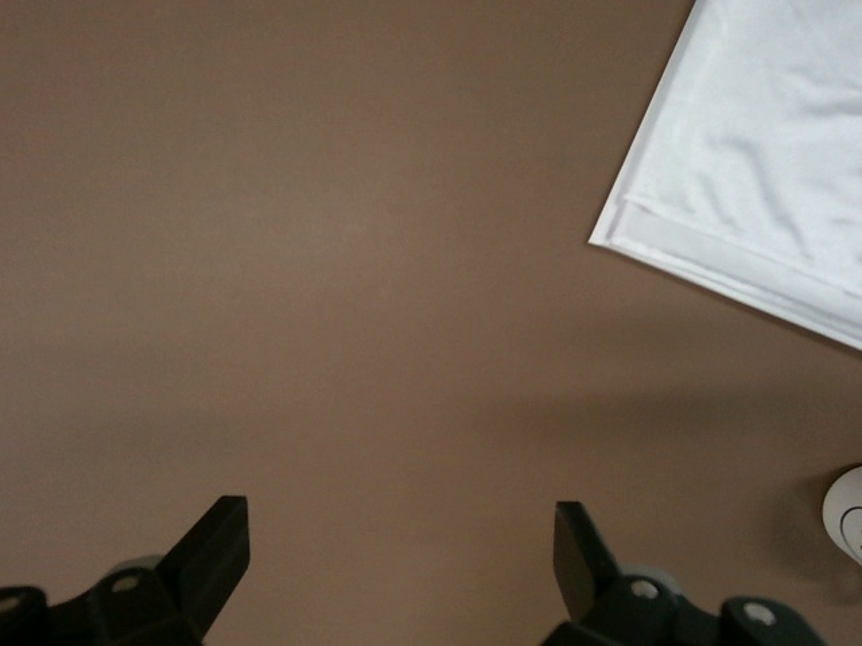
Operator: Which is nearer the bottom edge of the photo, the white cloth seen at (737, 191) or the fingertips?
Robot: the fingertips
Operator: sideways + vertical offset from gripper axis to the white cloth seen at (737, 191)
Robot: right by 26.2 cm, up by 15.3 cm
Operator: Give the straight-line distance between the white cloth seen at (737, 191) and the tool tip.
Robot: 41.6 cm
